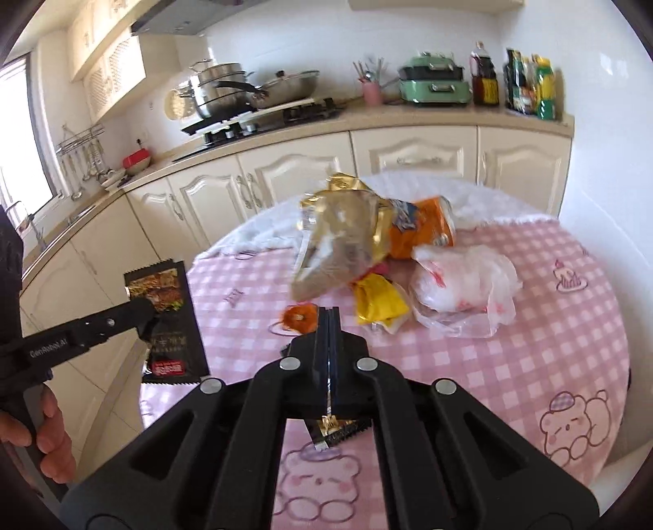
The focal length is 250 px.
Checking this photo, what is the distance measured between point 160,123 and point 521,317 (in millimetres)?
2049

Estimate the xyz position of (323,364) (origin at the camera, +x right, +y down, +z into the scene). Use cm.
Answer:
(-0.2, 4.0, 8.2)

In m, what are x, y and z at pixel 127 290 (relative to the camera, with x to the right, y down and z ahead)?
(-0.151, 0.029, 0.143)

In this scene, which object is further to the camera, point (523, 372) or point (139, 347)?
point (139, 347)

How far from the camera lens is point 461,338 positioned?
0.178m

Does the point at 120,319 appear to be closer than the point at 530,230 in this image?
Yes

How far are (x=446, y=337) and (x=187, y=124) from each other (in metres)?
1.790

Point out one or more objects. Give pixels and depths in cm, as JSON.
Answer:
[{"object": "scrap", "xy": [336, 430], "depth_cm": 13.9}]

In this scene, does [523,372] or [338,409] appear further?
[523,372]

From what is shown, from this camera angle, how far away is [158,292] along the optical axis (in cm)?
15.5

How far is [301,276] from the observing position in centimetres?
19.8

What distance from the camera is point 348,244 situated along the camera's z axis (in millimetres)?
184

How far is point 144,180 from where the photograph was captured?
3.149 ft

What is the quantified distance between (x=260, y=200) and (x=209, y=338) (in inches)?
30.15

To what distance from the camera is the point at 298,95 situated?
2.810 ft

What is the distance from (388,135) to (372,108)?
27.8 cm

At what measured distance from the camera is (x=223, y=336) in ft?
0.749

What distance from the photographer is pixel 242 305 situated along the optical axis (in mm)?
260
